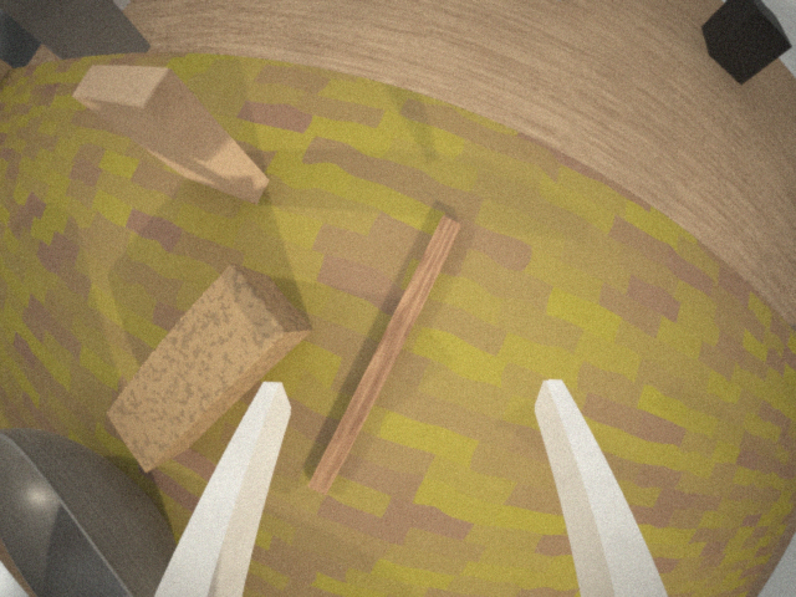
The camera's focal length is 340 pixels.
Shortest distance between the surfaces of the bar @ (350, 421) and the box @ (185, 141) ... 4 inches
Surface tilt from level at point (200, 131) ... 90°
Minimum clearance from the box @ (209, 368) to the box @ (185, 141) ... 2 inches
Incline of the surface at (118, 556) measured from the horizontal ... 88°
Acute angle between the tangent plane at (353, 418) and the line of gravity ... 90°
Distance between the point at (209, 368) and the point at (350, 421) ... 3 inches
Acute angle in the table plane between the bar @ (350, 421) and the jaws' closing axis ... 63°
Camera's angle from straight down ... 4°
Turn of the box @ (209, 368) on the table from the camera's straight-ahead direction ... 48°
